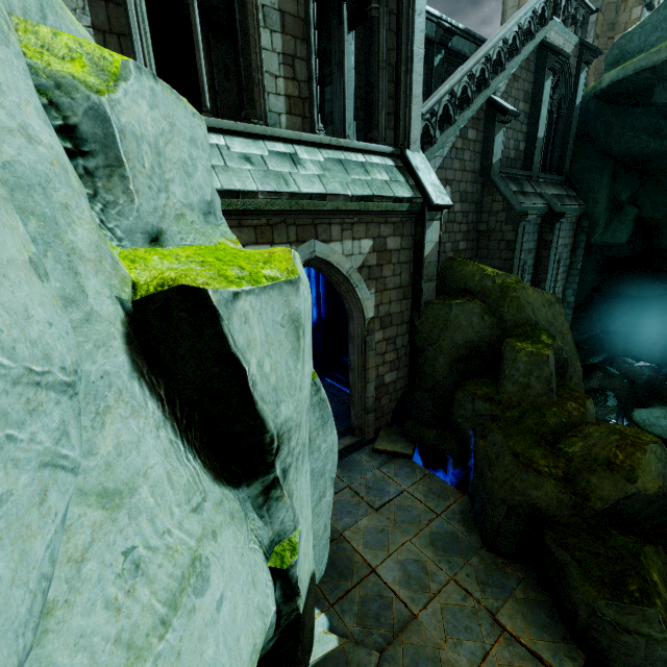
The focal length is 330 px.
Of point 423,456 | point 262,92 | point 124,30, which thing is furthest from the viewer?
point 423,456

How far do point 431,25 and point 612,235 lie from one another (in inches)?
478

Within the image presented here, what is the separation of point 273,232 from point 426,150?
22.0 ft

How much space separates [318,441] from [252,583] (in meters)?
2.51

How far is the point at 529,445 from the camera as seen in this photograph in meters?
6.29

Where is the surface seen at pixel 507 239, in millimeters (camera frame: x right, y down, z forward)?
(6162, -3350, 11844)

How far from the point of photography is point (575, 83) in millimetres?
14305

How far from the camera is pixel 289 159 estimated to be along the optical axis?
645 cm

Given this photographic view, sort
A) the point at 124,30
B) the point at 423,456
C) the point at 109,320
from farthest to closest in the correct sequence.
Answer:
the point at 423,456 > the point at 124,30 > the point at 109,320

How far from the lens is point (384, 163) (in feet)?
26.5

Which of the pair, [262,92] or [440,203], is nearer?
[262,92]

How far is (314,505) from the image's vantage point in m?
4.45

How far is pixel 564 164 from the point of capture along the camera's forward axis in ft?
49.9

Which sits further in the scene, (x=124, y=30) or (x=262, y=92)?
(x=262, y=92)

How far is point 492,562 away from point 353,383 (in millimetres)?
4572

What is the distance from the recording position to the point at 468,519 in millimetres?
6824

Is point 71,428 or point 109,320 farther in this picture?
point 109,320

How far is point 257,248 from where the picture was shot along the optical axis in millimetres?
6188

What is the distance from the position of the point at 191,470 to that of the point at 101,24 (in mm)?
6527

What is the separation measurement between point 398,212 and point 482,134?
656 centimetres

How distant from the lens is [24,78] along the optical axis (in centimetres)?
119

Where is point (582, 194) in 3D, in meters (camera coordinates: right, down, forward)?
(11.51, -6.44, 15.45)

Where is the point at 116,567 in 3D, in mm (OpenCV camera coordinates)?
(-755, 813, 1159)
